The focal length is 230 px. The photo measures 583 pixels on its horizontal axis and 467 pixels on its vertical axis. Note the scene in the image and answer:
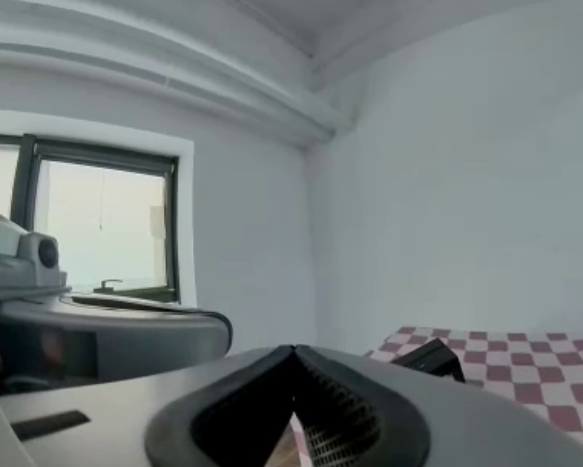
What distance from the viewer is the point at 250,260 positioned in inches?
59.41

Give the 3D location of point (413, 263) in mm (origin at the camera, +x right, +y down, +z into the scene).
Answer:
(767, 190, 1358)

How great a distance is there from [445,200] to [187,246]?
152.9cm

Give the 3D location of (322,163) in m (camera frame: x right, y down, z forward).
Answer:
(0.260, -0.579, 1.865)

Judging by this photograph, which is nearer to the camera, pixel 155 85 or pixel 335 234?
pixel 155 85

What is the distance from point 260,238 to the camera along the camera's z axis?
1.581m

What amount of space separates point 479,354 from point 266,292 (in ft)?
4.171

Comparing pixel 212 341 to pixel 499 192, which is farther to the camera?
pixel 499 192

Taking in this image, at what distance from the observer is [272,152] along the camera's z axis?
5.719ft

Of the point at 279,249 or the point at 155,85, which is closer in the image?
the point at 155,85

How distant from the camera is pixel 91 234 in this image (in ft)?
3.691

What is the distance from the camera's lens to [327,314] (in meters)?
1.828

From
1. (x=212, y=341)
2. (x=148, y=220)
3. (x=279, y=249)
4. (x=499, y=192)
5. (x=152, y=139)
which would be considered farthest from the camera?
(x=279, y=249)

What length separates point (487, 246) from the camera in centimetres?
105.3

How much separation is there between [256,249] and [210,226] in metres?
0.361

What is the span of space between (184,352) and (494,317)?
1.541m

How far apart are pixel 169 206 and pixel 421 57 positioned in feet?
6.516

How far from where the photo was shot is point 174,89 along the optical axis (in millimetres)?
1077

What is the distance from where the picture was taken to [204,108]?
1.334m

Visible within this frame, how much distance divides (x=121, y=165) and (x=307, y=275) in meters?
1.549

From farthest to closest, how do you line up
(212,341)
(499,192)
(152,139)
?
(152,139)
(499,192)
(212,341)

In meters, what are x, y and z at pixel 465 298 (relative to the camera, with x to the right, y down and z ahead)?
(1.000, 0.379, 1.127)

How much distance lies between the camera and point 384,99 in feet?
4.815
